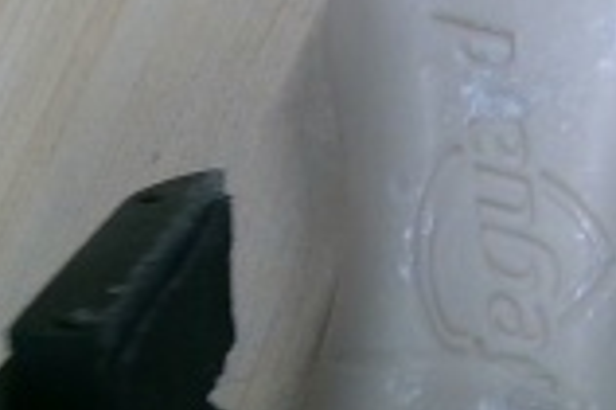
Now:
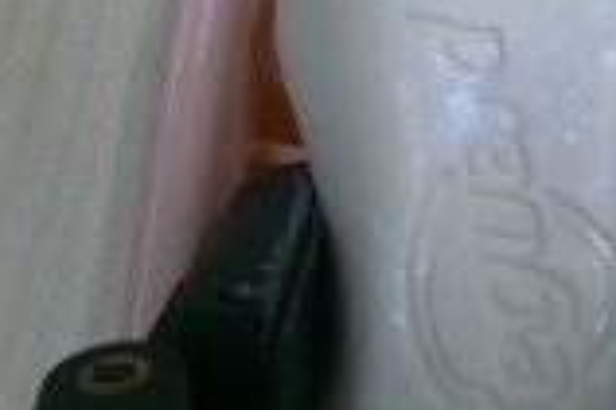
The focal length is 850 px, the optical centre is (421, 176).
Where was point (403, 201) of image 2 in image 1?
moved
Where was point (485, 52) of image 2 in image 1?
moved
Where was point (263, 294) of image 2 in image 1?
on the gripper
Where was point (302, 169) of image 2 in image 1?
on the gripper
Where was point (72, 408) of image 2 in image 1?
on the gripper
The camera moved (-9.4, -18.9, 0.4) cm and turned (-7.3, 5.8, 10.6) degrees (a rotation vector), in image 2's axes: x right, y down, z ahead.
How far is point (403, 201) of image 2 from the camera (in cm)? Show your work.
Same point in image 1: it moved, so can't triangulate
Depth by eye ≈ 7.6 cm
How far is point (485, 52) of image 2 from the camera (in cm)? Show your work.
Same point in image 1: it moved, so can't triangulate
Depth by eye ≈ 7.8 cm
